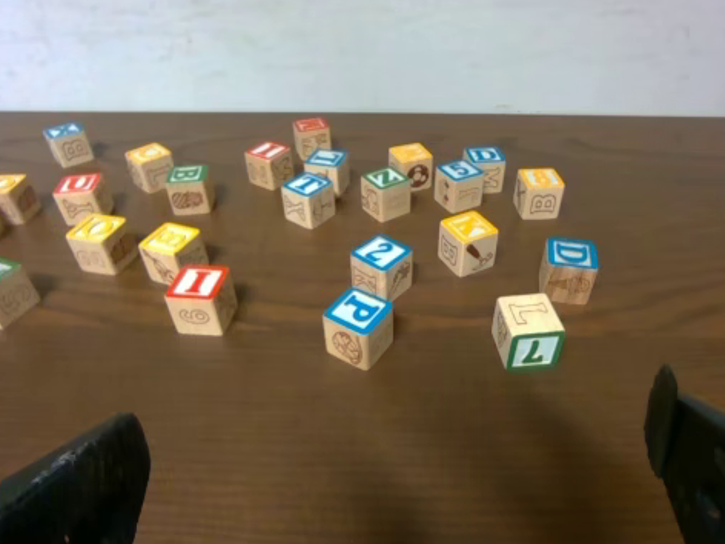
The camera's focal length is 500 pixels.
Depth reading at the point at (410,452), in centimetres? Answer in JSON.
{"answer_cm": 24.6}
Depth reading at the point at (510,48), in centimetres? Answer in JSON.
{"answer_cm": 51.9}
Depth reading at the point at (83,46), in centimetres? Answer in JSON.
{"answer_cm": 55.8}
Depth reading at the point at (57,223), in centimetres? Answer in JSON.
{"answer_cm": 41.7}
